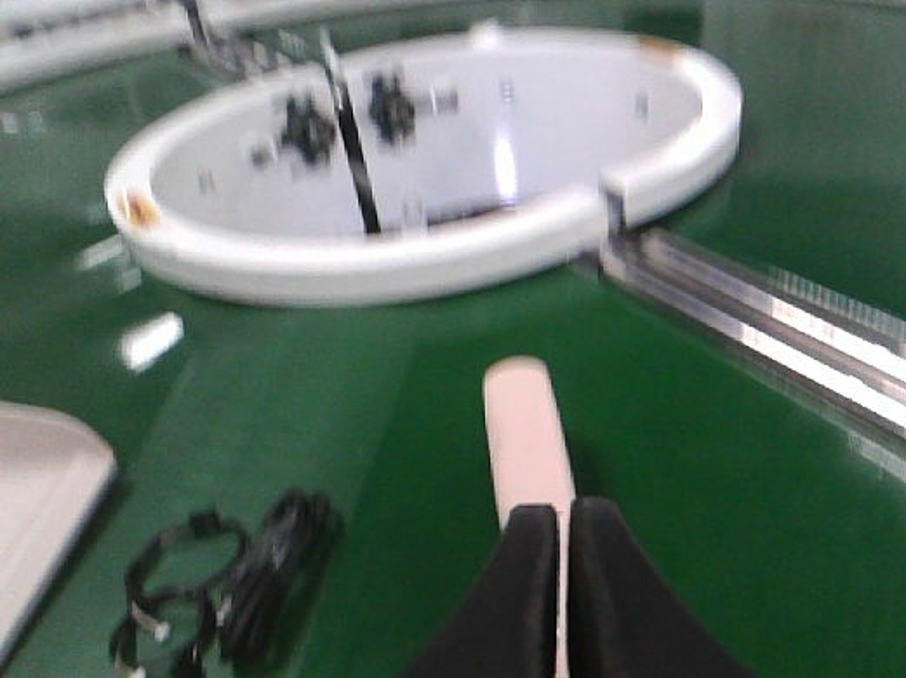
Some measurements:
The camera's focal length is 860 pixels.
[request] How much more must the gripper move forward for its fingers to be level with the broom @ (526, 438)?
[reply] 11.3 inches.
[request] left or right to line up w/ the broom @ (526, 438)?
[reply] Left.
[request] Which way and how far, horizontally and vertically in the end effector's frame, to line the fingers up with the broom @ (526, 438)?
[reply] 0.5 inches to the left; 5.0 inches down.
